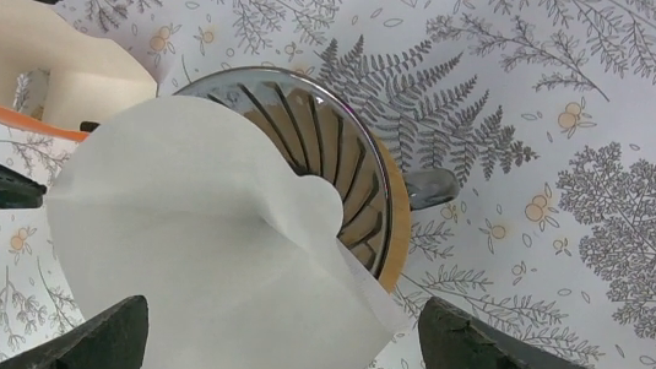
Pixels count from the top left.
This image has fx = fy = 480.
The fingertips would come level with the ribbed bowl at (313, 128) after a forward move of 2.7 in.
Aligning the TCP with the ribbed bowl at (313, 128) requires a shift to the right.
